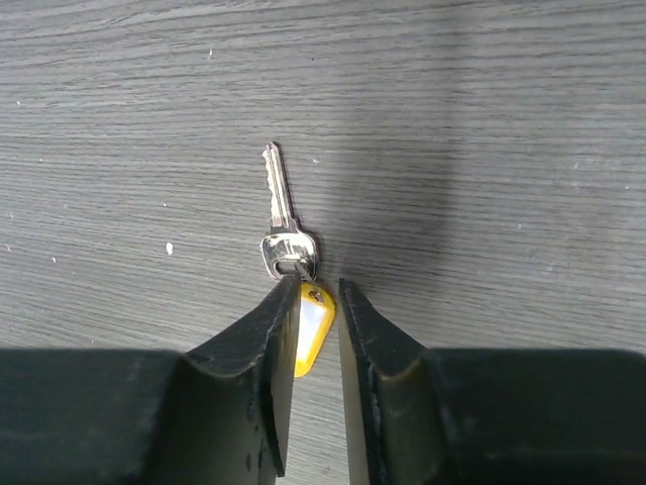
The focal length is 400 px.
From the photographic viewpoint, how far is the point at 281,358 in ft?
0.284

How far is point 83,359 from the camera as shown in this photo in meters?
0.035

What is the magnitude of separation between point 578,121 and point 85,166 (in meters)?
0.192

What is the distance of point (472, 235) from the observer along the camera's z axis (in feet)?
0.424

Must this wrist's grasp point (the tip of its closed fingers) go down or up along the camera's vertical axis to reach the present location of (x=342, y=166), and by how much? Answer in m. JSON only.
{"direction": "up", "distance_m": 0.044}

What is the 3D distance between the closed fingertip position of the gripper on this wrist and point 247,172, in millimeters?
52

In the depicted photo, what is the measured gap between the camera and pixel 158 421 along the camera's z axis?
0.106 ft

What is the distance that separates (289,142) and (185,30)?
0.055 metres

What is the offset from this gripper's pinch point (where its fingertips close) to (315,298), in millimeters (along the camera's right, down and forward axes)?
(-1, 4, 5)

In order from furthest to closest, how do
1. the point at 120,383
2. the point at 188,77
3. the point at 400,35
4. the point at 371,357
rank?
the point at 188,77 → the point at 400,35 → the point at 371,357 → the point at 120,383

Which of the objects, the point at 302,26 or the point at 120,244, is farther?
the point at 120,244

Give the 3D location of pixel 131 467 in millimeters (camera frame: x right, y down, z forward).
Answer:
(-14, 17, 29)

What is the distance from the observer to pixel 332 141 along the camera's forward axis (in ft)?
0.443

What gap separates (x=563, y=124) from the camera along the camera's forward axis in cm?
11.0

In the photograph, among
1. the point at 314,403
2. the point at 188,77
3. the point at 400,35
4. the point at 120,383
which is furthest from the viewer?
the point at 314,403

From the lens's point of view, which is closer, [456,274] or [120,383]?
[120,383]

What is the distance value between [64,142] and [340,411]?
17.4cm

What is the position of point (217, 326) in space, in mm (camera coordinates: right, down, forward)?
(-49, 39, 182)

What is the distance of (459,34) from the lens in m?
0.112

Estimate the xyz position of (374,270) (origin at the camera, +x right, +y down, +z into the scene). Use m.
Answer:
(0.018, 0.010, 0.145)

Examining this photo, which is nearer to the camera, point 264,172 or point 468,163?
point 468,163

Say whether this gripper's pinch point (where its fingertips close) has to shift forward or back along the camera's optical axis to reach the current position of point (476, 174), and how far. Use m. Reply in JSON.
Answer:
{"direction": "back", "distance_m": 0.027}

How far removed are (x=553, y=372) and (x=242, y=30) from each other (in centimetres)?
13.8

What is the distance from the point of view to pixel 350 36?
0.122m

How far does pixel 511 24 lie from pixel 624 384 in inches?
4.17

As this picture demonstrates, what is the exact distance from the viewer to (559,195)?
11.7cm

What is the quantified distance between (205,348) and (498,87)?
10.5cm
